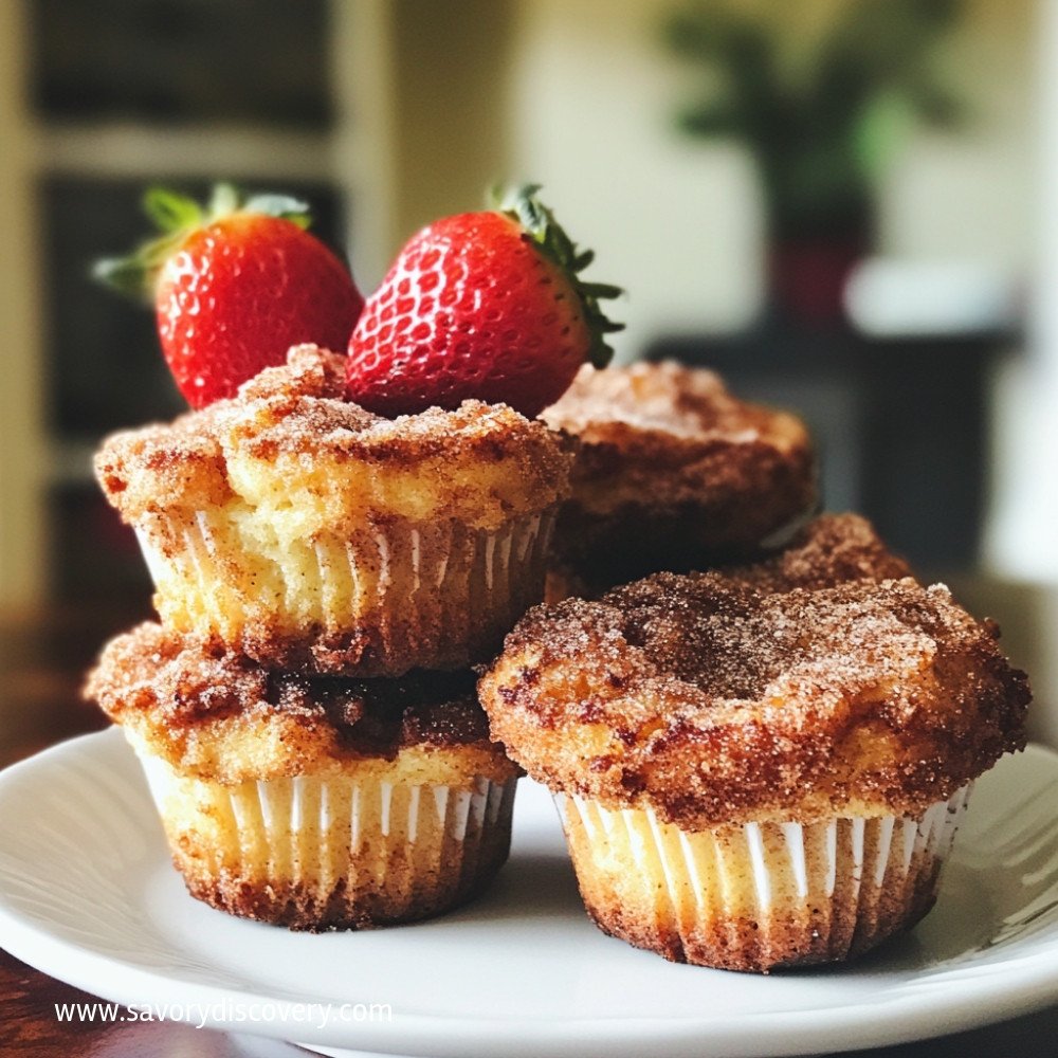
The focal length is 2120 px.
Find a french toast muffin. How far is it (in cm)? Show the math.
Position in the image: (759, 753)
Endpoints: (492, 732), (1017, 749)
Size in the image = sqrt((1017 - 492)**2 + (749 - 732)**2) = 525 px
True size ~ 7.4 cm
Depth = focal length * true size / size in the image = 2120 * 7.4 / 525 = 29.9 cm
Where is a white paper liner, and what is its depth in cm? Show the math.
Position in the image: (352, 588)
Endpoints: (156, 582), (543, 591)
Size in the image = sqrt((543 - 156)**2 + (591 - 582)**2) = 387 px
True size ~ 5.9 cm
Depth = focal length * true size / size in the image = 2120 * 5.9 / 387 = 32.3 cm
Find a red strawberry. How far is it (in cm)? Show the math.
Position in the image: (479, 315)
Endpoints: (350, 370), (591, 258)
Size in the image = sqrt((591 - 350)**2 + (370 - 258)**2) = 266 px
True size ~ 4.1 cm
Depth = focal length * true size / size in the image = 2120 * 4.1 / 266 = 32.7 cm
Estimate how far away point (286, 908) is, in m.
0.328
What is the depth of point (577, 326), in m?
0.337
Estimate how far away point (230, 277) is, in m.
0.350
